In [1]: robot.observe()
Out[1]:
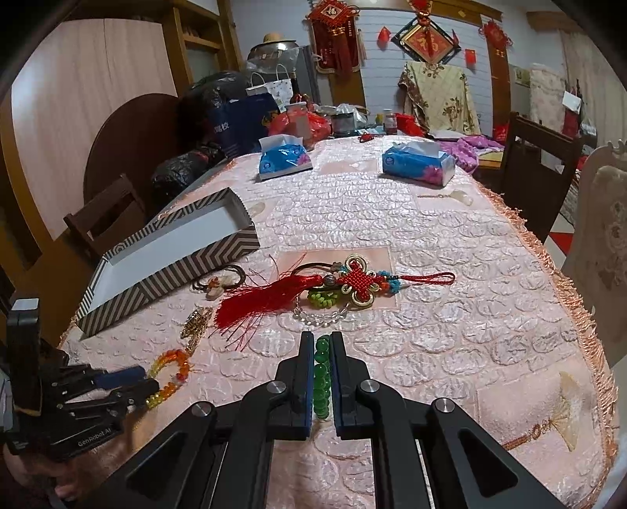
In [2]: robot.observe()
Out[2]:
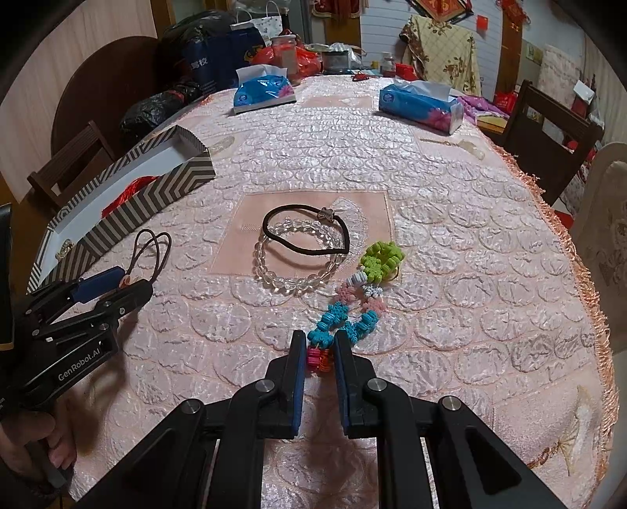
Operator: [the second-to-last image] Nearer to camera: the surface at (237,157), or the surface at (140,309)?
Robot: the surface at (140,309)
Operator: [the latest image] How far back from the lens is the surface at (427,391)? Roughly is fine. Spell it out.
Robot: one hundred ten millimetres
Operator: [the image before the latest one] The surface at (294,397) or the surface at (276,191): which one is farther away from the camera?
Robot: the surface at (276,191)
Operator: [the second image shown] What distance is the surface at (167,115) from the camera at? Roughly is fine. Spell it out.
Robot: six hundred fifty-nine millimetres
